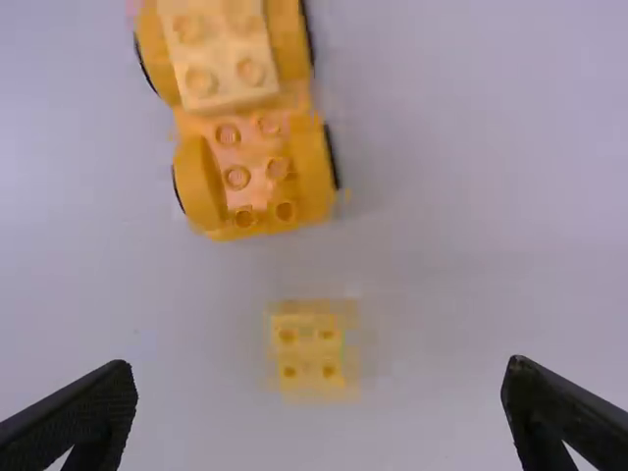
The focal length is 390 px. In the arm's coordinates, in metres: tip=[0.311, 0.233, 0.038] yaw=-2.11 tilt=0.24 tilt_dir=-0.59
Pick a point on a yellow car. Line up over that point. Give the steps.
Yellow car: pixel (228, 63)
Where the gripper would land: (315, 283)
Offset right in the picture ≈ -0.025 m
Offset up in the picture ≈ 0.081 m
Picture right, in the arm's axes = (cos(yaw), sin(yaw)) = (cos(-2.11), sin(-2.11)) = (-0.513, -0.858)
Picture up, in the arm's axes = (-sin(yaw), cos(yaw)) = (0.858, -0.513)
Move = offset right × picture right + offset up × picture up = -0.025 × (-0.513, -0.858) + 0.081 × (0.858, -0.513) = (0.082, -0.020) m
Goal = tip + move = (0.311, 0.233) + (0.082, -0.020) = (0.393, 0.213) m
Distance to move = √(0.082² + (-0.020)²) = 0.084 m
Lined up before the move (within 0.02 m)? 0.084 ≥ 0.02, so no
